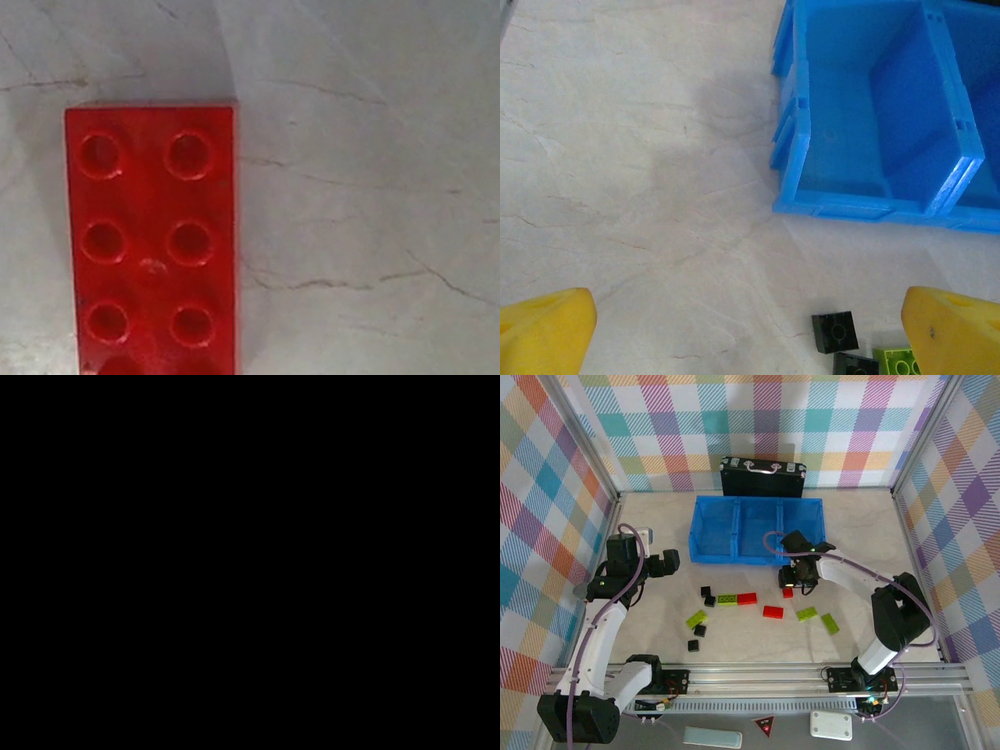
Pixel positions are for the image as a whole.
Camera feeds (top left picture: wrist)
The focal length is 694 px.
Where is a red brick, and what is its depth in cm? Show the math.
Pixel: (152, 264)
Edges: (73, 267), (237, 264)
Size in the image = √((237 - 73)² + (267 - 264)²) = 164 px
True size ≈ 3.1 cm
Depth = focal length · true size / size in the image = 694 · 3.1 / 164 = 13.1 cm
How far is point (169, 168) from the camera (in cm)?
12.4
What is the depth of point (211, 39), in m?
0.140
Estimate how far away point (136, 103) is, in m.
0.145
